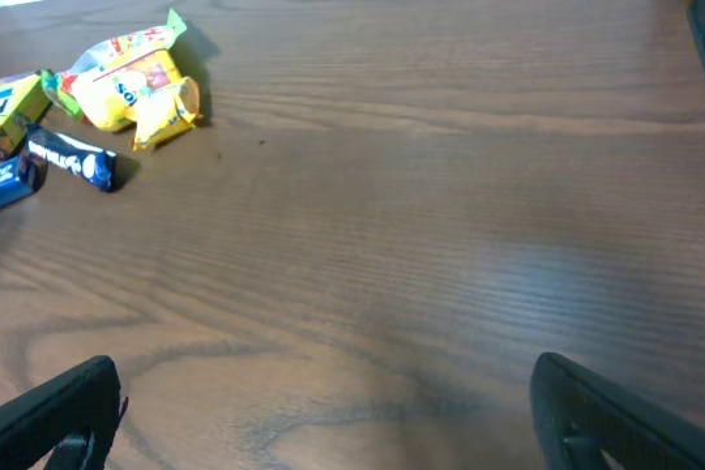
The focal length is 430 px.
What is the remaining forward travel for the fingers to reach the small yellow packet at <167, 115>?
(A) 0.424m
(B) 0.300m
(B) 0.300m

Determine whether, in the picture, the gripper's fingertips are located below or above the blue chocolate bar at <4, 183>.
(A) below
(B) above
(A) below

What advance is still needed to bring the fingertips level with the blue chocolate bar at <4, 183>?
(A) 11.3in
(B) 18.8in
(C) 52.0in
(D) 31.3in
(A) 11.3in

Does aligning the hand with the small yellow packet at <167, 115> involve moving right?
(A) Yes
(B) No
(B) No

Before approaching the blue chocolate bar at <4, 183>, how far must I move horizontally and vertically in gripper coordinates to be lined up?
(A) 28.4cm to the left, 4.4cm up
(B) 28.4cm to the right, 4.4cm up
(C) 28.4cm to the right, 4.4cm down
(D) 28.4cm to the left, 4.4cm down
(D) 28.4cm to the left, 4.4cm down

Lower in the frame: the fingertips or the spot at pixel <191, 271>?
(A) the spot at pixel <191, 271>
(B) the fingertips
(B) the fingertips

